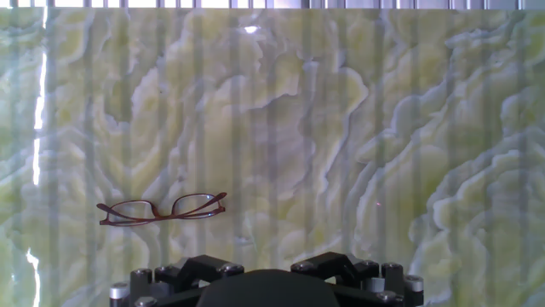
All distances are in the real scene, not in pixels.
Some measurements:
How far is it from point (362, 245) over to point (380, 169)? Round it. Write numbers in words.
nine centimetres
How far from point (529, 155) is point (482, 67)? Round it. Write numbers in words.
eleven centimetres
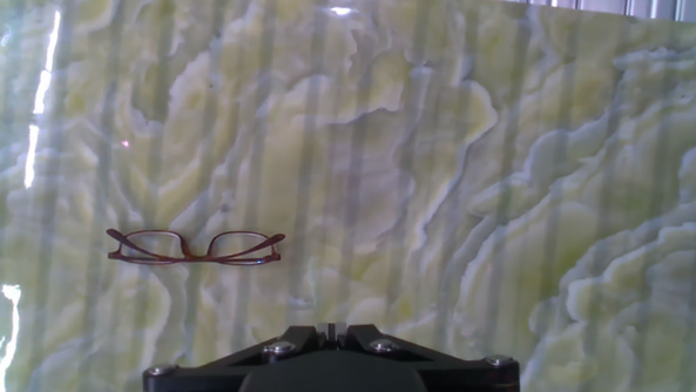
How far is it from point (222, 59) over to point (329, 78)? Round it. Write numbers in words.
nine centimetres
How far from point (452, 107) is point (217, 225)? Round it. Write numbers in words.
twenty-one centimetres
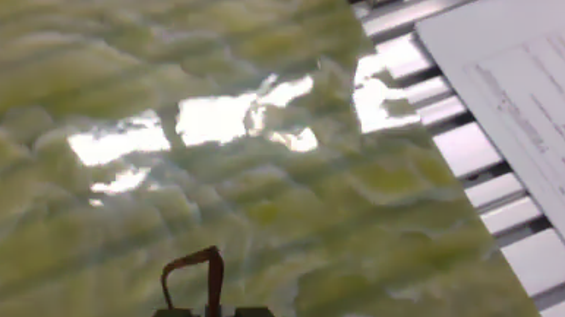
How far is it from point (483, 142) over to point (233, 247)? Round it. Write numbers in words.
eighteen centimetres
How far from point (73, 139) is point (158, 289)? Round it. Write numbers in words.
twelve centimetres
